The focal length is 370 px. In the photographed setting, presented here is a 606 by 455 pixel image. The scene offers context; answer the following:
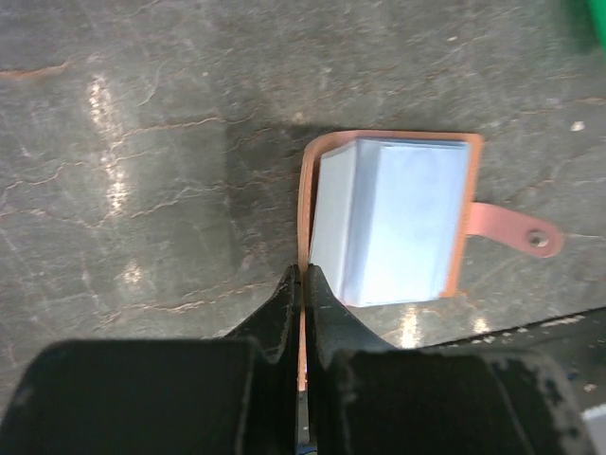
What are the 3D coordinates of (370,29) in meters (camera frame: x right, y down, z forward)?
(0.030, -0.097, 0.179)

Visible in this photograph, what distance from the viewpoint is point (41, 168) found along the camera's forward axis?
0.520 ft

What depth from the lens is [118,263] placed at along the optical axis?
18.2cm

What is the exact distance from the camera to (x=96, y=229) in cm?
17.4

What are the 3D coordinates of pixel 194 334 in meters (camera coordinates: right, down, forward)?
(-0.064, 0.059, 0.208)

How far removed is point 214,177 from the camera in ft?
0.595

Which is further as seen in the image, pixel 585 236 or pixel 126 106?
pixel 585 236

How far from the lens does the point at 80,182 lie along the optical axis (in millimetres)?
165

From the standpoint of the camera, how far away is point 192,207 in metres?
0.183

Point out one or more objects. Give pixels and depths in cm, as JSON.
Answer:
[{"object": "card holder", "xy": [393, 218], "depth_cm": 18.3}]

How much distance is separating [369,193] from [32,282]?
0.165 m

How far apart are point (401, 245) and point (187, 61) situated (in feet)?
0.434

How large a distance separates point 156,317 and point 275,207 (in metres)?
0.086

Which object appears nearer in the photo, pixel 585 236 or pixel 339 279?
pixel 339 279

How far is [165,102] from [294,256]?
102mm

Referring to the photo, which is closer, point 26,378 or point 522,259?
point 26,378

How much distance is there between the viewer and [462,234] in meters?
0.232

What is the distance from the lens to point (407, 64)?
19.0 centimetres
